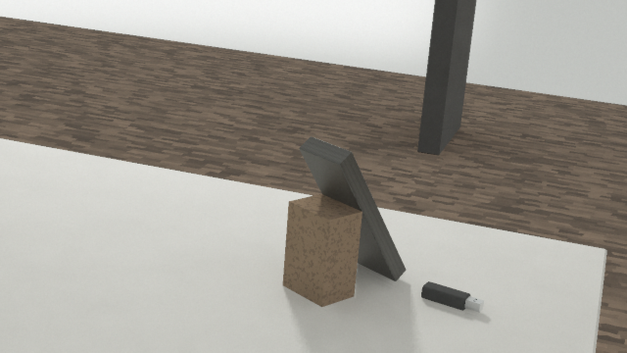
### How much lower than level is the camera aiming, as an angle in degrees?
18

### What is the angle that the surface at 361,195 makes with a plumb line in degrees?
1

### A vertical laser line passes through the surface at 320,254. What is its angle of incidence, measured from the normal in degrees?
90

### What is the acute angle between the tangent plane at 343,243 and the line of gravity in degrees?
0

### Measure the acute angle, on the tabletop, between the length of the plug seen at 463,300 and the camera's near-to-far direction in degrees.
60

